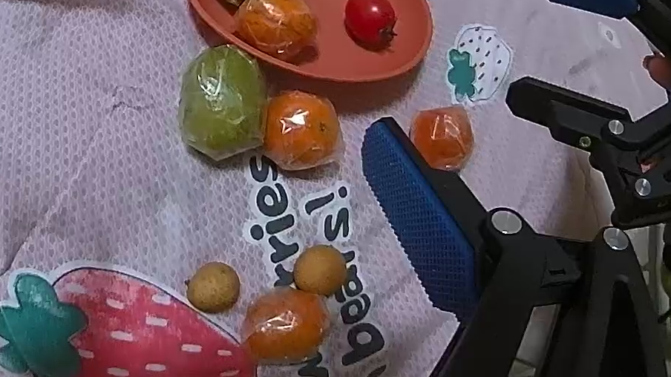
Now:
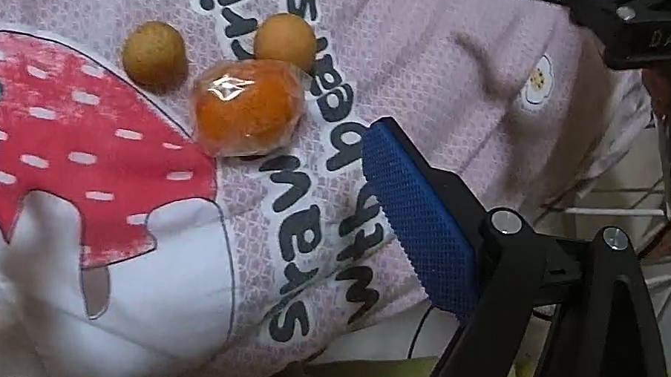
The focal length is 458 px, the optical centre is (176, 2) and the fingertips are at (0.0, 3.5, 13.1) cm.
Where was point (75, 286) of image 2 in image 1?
out of view
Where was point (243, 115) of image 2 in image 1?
[285, 347]
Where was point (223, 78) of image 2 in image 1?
[272, 318]
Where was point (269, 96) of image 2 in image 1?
[306, 333]
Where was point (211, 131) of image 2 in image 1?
[257, 351]
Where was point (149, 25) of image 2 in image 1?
[211, 268]
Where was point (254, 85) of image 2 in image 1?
[296, 327]
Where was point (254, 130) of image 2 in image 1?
[291, 355]
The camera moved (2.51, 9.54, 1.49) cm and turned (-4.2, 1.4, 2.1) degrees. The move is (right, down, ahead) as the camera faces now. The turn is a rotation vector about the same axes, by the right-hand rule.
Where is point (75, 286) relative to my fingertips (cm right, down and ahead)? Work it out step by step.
Same point in image 1: out of view, so can't triangulate
Depth ~ 12.5 cm
Right of the camera ~ -3.3 cm
Down from the camera ~ 9.2 cm
From the fingertips = (right, down, depth) - fingertips = (-3.3, 9.2, 12.5) - (0.0, 3.5, 13.1) = (-3.3, 5.7, -0.6) cm
Would the fingertips close on that exact spot? no
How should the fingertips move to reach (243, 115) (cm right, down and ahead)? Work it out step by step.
Same point in image 1: (285, 347)
Lens distortion: too large to triangulate
Depth ~ 14.6 cm
Right of the camera = (x - centre x) * depth / focal length = (243 - 176) * 14.6 / 458 = 2.1 cm
Down from the camera = (y - centre y) * depth / focal length = (115 - 2) * 14.6 / 458 = 3.6 cm
From the fingertips = (right, down, depth) - fingertips = (2.1, 3.6, 14.6) - (0.0, 3.5, 13.1) = (2.1, 0.1, 1.5) cm
Would the fingertips close on that exact spot? maybe
